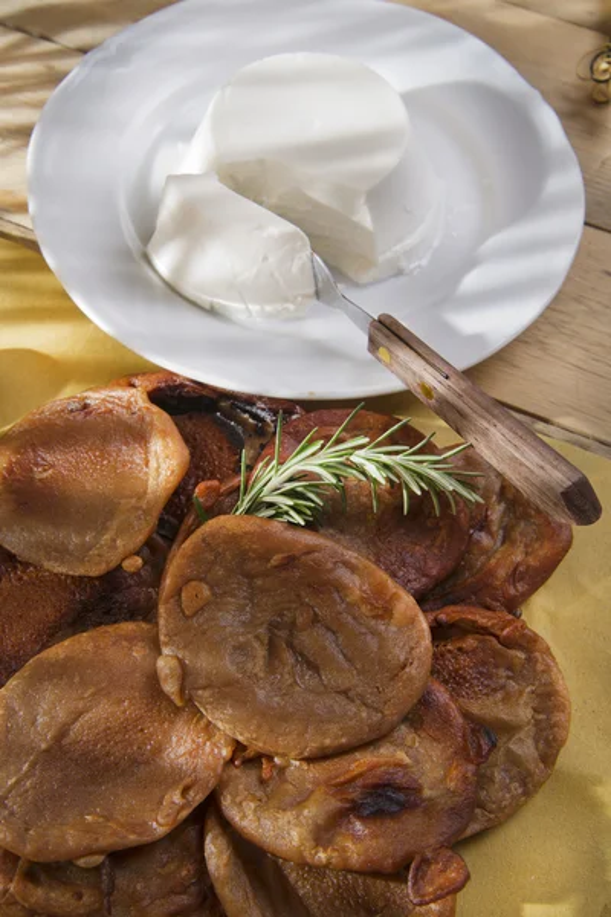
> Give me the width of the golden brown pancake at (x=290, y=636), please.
0.100 m.
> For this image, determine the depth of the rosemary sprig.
0.595 m.
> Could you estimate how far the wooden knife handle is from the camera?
0.594 m.
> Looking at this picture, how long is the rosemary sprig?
0.089 m.
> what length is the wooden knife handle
0.113 m.
